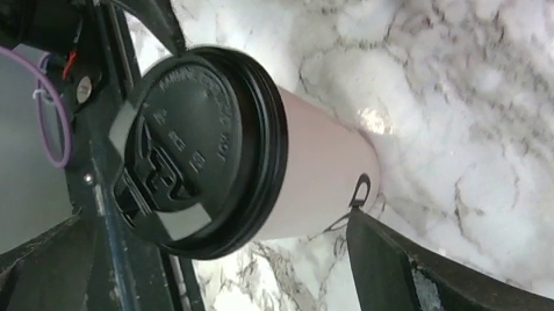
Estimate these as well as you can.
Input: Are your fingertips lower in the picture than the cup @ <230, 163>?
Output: yes
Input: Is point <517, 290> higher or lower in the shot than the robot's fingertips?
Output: lower
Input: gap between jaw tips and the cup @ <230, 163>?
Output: roughly 25 mm
